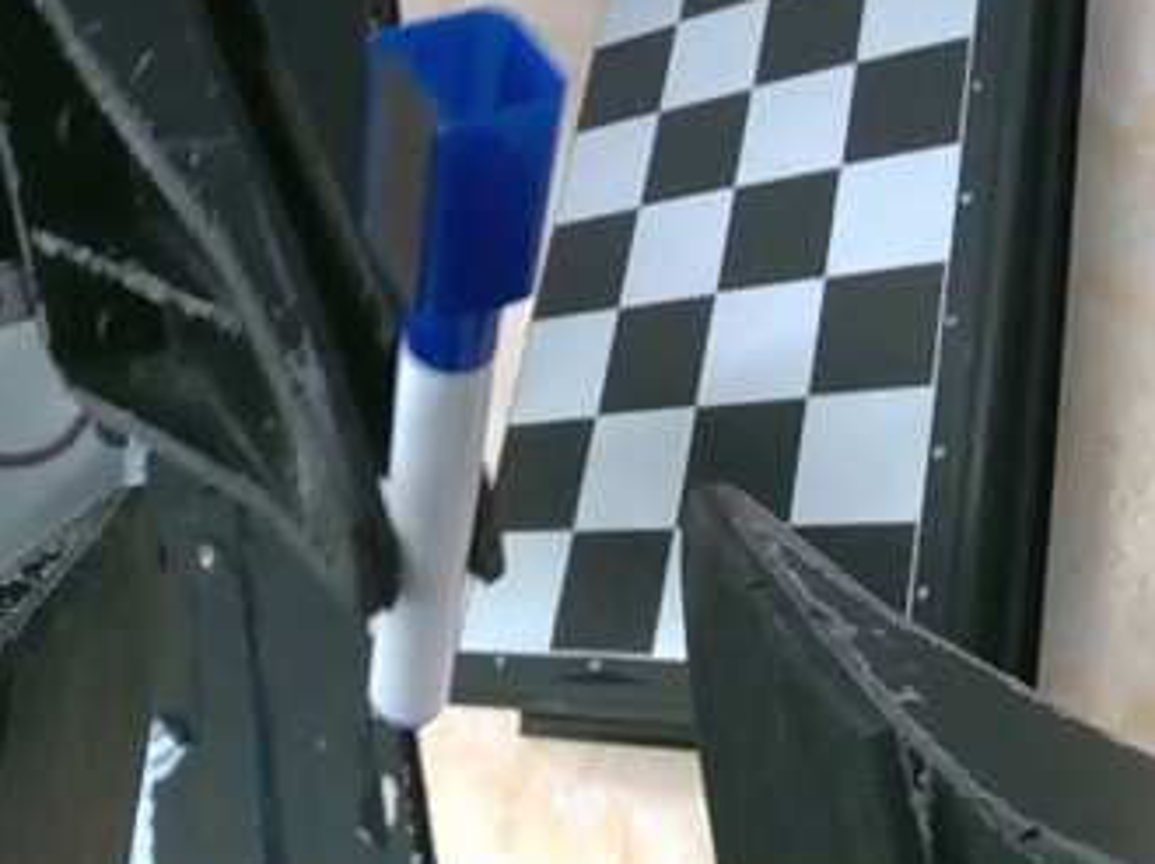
The breadth of the blue pen cap at (470, 85) is about 1.6 cm.
The blue pen cap at (470, 85) has a depth from the camera of 12.1 cm.
